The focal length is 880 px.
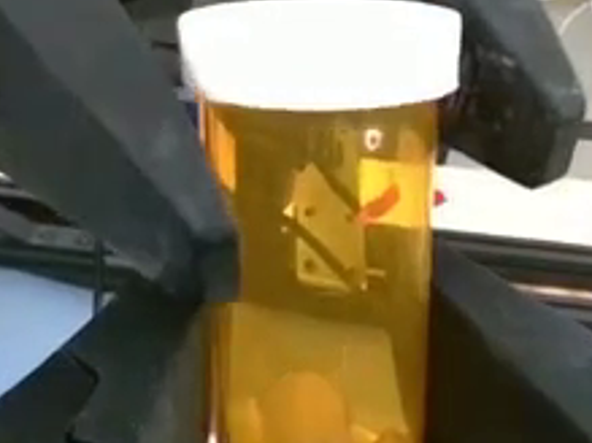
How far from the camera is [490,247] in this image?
0.507 m

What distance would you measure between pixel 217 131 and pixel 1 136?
26 mm

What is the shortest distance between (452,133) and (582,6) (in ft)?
12.560

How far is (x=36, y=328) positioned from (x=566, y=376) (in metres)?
0.386

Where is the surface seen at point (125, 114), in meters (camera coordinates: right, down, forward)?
(-0.014, -0.009, 0.071)

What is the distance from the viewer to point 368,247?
0.270ft

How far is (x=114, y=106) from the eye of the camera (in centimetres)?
7.1

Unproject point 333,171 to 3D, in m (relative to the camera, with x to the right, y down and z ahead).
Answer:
(0.003, -0.005, 0.078)

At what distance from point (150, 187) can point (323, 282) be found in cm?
2.0

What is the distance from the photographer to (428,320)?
3.66 inches

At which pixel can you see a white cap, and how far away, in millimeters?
[320,58], 75 millimeters

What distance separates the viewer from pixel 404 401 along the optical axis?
91 mm

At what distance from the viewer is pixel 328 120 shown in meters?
0.076

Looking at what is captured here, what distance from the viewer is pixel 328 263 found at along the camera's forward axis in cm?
8.2

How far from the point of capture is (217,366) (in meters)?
0.090
